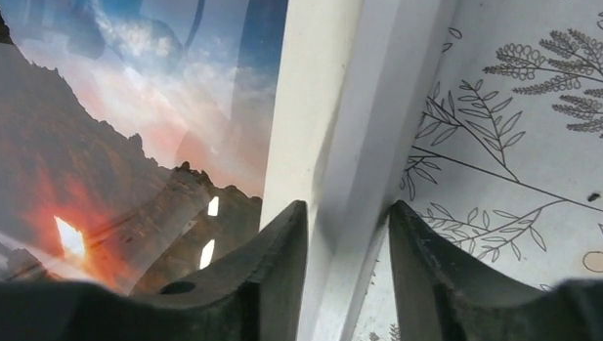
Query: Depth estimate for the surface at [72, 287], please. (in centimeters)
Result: 3.6
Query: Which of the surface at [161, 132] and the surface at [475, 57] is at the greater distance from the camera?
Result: surface at [161, 132]
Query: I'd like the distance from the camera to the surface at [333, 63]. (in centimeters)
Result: 14.2
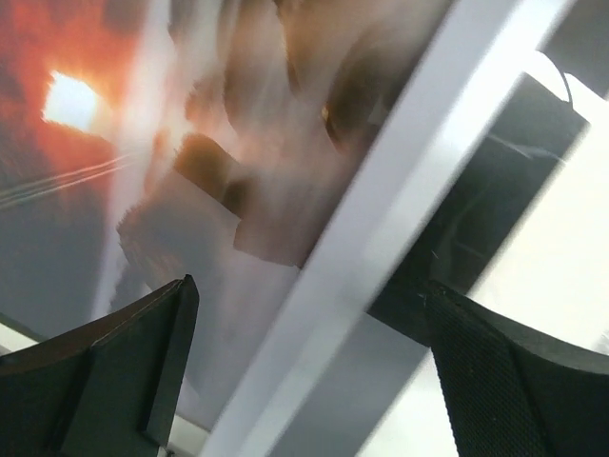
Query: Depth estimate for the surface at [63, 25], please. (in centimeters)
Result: 15.7
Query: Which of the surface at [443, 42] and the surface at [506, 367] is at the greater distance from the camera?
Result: surface at [443, 42]
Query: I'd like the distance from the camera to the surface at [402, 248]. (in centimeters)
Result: 14.8
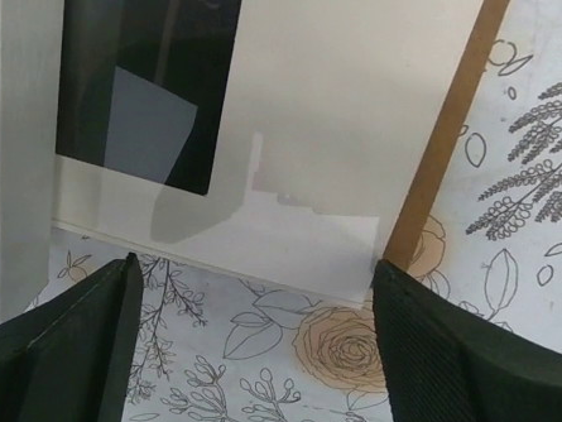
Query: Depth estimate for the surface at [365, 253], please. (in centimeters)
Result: 14.8
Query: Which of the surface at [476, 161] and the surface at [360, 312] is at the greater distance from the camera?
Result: surface at [360, 312]
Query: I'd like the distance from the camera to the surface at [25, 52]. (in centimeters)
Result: 11.4
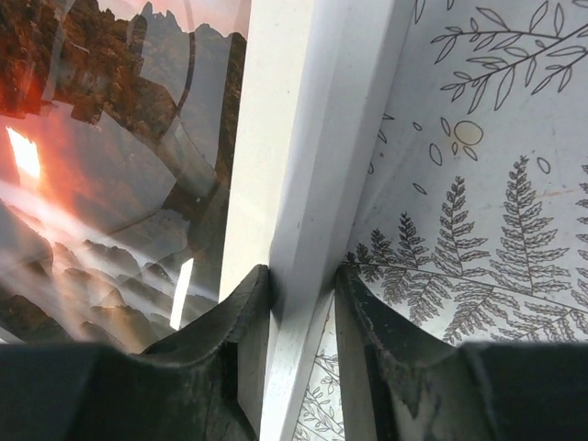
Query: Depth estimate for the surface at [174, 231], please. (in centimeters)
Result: 18.2
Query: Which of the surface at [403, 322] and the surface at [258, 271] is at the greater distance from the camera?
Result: surface at [258, 271]
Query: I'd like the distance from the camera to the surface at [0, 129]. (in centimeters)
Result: 20.9
